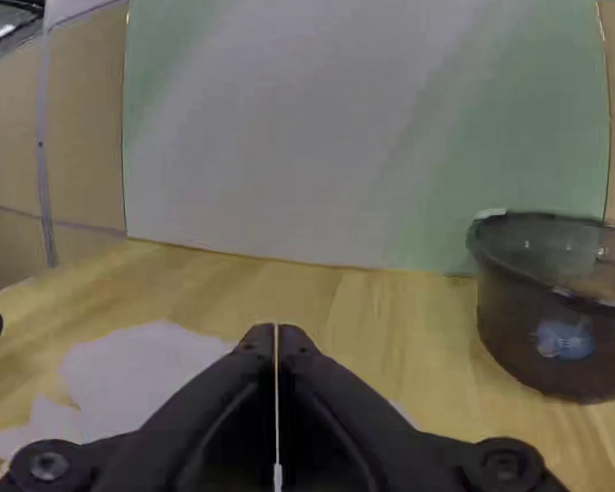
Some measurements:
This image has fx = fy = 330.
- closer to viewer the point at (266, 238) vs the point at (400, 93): The point at (400, 93).
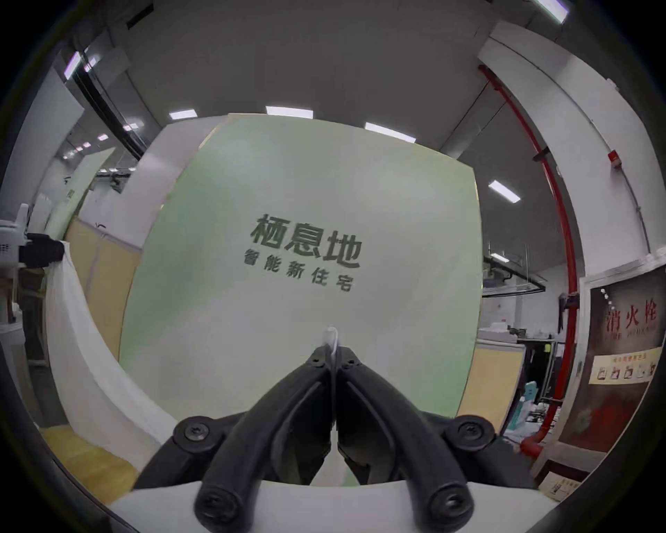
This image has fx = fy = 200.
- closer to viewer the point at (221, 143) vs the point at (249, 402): The point at (249, 402).
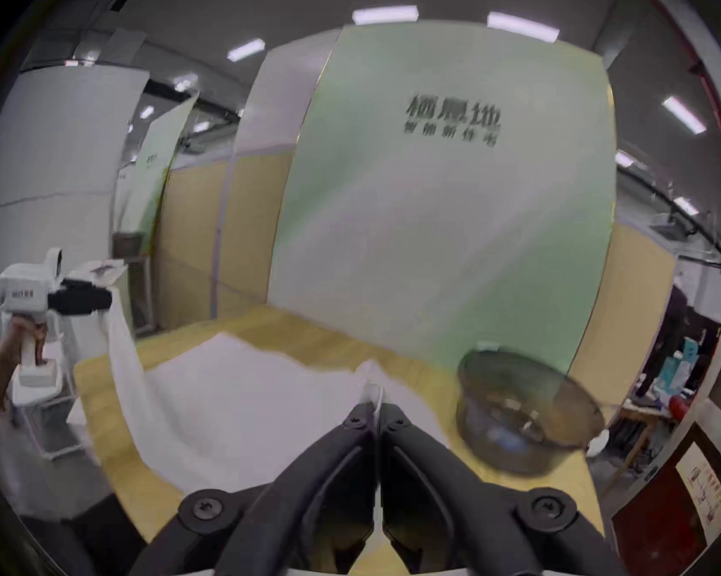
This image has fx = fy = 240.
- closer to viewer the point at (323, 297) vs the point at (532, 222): The point at (532, 222).
